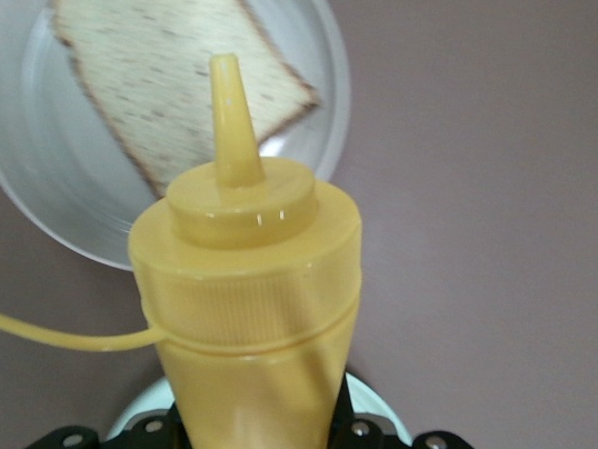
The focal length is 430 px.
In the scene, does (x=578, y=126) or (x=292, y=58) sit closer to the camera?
(x=292, y=58)

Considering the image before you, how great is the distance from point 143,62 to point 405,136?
159 mm

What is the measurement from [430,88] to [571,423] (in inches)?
9.83

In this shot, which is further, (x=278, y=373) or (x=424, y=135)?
(x=424, y=135)

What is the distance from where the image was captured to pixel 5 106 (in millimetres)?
235

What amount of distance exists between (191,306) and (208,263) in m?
0.011

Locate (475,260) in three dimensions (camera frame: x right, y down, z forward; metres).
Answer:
(0.115, 0.024, 0.280)

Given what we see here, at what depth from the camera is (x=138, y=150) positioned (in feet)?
0.797

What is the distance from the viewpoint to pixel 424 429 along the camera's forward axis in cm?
28.5

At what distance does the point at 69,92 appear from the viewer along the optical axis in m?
0.247

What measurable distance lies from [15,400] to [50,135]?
6.55 inches

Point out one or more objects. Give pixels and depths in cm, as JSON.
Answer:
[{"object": "yellow squeeze bottle", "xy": [247, 303], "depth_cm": 9.8}]

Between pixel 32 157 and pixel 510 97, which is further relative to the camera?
pixel 510 97

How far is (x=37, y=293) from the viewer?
0.856ft

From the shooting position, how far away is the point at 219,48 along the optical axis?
0.785ft

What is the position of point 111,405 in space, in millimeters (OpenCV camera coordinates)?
(-118, 114, 267)

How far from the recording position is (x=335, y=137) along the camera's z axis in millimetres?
245

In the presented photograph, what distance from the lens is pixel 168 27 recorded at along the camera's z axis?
0.237 m
